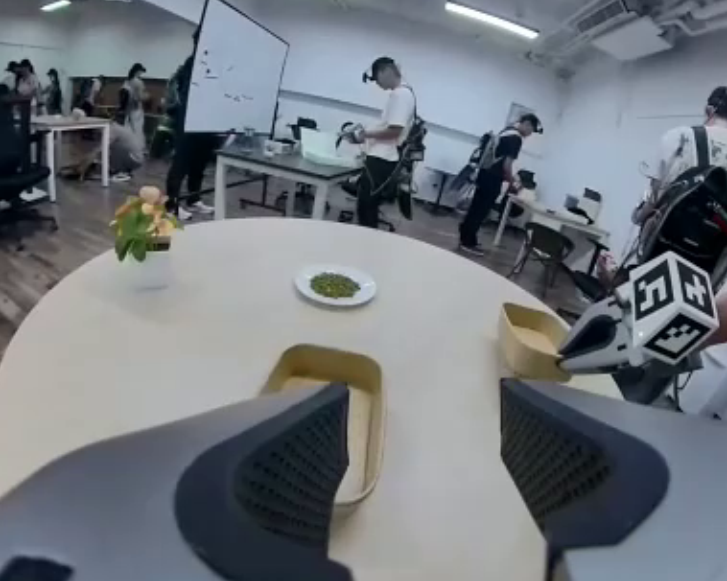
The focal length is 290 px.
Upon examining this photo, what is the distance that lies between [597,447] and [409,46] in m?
5.174

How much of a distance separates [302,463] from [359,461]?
0.707 ft

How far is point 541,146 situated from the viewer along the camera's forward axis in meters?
3.780

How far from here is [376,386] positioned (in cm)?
33.5

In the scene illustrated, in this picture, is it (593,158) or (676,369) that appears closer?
(676,369)

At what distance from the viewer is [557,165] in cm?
355.1

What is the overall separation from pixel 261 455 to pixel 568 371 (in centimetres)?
37.3

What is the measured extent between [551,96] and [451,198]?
97.76 inches

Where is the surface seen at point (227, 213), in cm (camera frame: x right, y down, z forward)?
(-136.5, -71.5, 276.0)

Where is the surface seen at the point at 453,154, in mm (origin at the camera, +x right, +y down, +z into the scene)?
(1398, -2169, 4121)

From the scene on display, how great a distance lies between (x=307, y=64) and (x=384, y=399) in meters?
5.209

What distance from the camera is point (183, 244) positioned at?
0.611 metres

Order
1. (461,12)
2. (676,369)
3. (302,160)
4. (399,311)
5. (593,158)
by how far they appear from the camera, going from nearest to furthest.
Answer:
(676,369)
(399,311)
(302,160)
(461,12)
(593,158)

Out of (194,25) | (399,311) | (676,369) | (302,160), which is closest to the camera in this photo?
(676,369)

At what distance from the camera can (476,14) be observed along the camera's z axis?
7.453 feet

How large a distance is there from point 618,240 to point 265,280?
10.981 ft

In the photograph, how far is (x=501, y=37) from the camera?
303.1 centimetres

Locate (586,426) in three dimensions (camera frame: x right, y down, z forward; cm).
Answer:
(6.0, 4.2, 6.5)

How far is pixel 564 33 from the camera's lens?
88.04 inches

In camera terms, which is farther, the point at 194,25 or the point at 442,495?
the point at 194,25

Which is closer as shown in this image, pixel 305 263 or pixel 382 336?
pixel 382 336

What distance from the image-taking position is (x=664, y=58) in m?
1.393

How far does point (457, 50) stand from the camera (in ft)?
11.147
